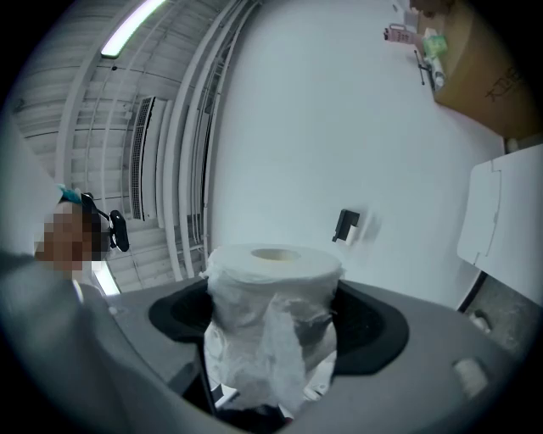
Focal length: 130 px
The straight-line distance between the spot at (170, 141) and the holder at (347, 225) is 1792mm.
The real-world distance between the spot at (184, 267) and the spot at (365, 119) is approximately 2660mm.
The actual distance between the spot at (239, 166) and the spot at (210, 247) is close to 1287mm.
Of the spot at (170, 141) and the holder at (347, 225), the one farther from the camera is the spot at (170, 141).
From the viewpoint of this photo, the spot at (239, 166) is 1219mm away.
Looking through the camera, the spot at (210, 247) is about 1809mm away.
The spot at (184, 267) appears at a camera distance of 1722mm.
